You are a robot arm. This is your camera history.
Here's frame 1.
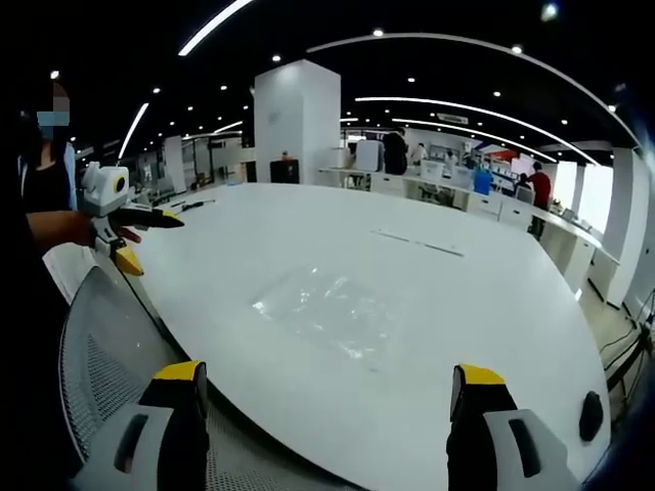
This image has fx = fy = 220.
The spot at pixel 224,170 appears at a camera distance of 5105 millimetres.
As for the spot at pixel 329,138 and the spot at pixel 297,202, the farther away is the spot at pixel 329,138.
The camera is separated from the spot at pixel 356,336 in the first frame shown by 300 millimetres.
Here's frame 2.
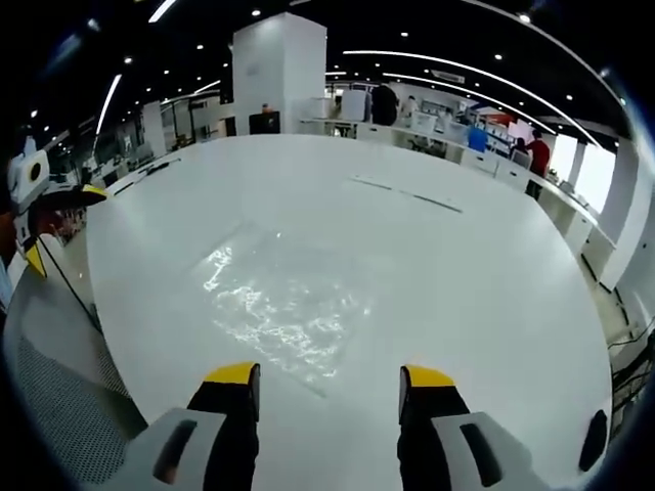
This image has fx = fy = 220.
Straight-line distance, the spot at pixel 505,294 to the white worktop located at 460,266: 85 millimetres.
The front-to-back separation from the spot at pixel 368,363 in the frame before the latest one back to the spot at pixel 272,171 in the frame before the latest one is 2609 millimetres.
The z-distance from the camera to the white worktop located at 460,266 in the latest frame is 274 millimetres.
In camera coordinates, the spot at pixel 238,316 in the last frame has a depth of 208 millimetres.
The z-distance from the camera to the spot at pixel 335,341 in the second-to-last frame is 290 millimetres.
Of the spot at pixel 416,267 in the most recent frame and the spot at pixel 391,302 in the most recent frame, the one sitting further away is the spot at pixel 416,267 in the most recent frame.
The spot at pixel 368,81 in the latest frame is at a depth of 4243 millimetres.
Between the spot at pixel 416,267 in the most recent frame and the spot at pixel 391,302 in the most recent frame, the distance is 75 millimetres.
